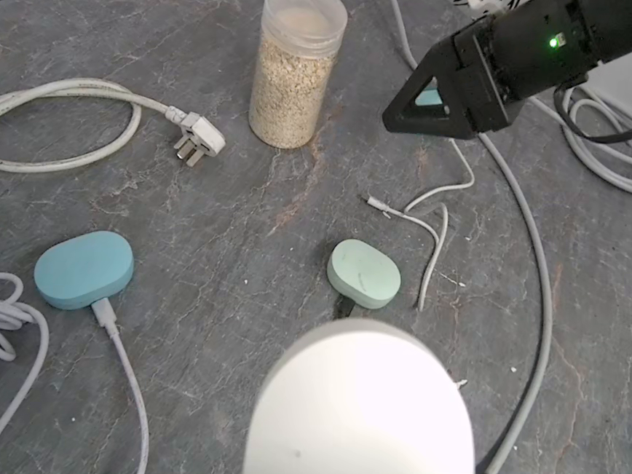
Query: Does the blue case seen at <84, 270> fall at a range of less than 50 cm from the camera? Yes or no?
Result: yes
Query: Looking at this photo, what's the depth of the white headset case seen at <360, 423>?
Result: 8.2 cm
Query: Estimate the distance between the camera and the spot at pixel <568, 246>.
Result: 47.9 cm
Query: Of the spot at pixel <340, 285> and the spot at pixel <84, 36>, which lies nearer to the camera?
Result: the spot at pixel <340, 285>
